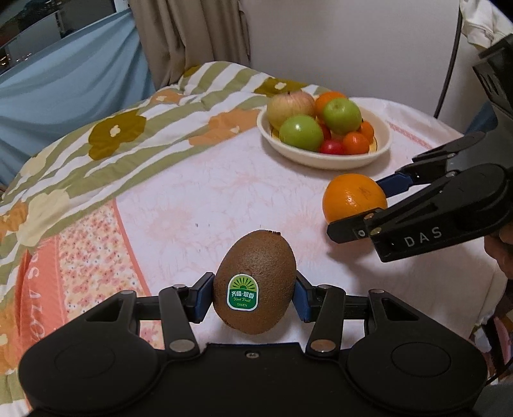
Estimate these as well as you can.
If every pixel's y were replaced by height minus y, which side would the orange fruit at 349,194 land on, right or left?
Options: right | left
right
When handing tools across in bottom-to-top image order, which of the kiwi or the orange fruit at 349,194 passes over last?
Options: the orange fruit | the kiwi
the orange fruit
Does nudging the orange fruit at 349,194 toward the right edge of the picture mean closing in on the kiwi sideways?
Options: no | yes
no
